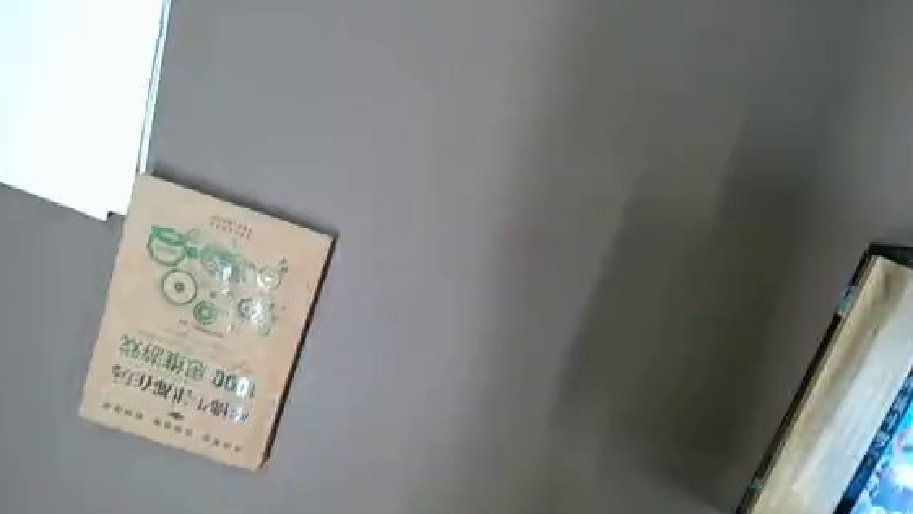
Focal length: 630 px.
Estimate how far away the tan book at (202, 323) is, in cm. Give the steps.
Physical size: about 16.9 cm
Endpoints: (110, 295), (296, 353)
Apparent size = sqrt((296 - 110)^2 + (353 - 295)^2) = 195 px
Depth = focal length * physical size / apparent size = 630 * 16.9 / 195 = 54.6 cm
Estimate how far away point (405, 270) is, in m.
0.570
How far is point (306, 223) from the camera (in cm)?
55.7
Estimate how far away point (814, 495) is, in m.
0.625
